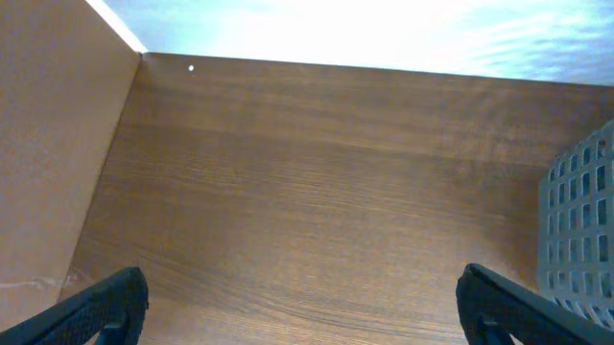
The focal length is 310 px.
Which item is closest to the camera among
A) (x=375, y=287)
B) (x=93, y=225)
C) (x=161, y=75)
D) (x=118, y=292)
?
(x=118, y=292)

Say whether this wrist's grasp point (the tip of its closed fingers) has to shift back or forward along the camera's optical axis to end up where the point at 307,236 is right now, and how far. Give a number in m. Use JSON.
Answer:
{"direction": "forward", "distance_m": 0.376}

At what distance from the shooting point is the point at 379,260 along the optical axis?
45.1cm

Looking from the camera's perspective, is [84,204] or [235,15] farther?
[84,204]

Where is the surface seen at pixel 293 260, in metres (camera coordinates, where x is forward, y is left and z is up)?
(0.463, 0.021, -0.129)

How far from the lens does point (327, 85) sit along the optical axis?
543mm

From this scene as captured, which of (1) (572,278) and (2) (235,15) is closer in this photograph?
(1) (572,278)

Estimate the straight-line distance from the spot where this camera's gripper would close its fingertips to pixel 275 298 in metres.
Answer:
0.39

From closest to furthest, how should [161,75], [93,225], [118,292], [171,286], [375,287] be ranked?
[118,292]
[375,287]
[171,286]
[93,225]
[161,75]

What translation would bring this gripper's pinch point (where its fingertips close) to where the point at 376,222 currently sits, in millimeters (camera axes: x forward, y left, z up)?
(372, -104, -40)

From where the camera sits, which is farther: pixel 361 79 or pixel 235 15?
pixel 361 79

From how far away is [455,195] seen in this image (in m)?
0.47

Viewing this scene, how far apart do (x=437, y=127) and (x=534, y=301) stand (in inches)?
18.44

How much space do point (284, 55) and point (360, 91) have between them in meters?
0.15

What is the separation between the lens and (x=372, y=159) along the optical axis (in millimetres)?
496

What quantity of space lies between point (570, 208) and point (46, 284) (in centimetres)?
72.3

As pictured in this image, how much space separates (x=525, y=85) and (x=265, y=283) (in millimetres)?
521

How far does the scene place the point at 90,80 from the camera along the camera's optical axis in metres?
0.50

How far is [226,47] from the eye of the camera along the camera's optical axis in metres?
0.56

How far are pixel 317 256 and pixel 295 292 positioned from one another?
6.0cm

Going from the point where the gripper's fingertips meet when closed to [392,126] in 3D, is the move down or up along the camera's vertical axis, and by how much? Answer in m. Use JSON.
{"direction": "up", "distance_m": 0.111}

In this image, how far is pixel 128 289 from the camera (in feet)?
0.28

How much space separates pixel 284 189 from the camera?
1.628 feet

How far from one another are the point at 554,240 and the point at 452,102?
0.809ft

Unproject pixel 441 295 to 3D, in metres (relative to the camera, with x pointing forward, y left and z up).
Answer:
(0.429, -0.186, -0.170)

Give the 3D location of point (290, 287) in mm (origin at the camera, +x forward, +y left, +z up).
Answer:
(453, 25, -165)

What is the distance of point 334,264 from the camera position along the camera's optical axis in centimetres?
45.6
